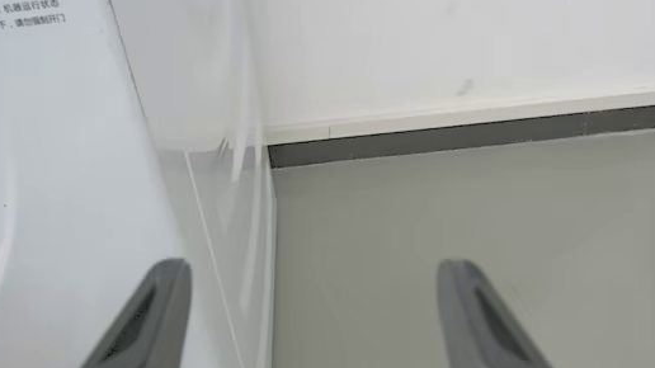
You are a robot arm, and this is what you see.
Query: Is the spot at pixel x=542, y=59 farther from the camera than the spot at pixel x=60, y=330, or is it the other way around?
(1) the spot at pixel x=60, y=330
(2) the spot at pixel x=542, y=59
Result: 2
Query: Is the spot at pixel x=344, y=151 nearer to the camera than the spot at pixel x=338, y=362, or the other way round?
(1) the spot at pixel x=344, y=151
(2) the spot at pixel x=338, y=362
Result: 2
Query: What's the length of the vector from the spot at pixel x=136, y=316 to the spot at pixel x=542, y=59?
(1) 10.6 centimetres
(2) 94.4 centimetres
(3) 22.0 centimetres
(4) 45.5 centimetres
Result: 2
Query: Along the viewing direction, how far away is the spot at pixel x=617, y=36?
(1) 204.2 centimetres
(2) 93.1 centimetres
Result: 2
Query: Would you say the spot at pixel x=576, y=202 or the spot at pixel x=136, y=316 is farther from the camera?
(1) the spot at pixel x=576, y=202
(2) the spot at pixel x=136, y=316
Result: 1
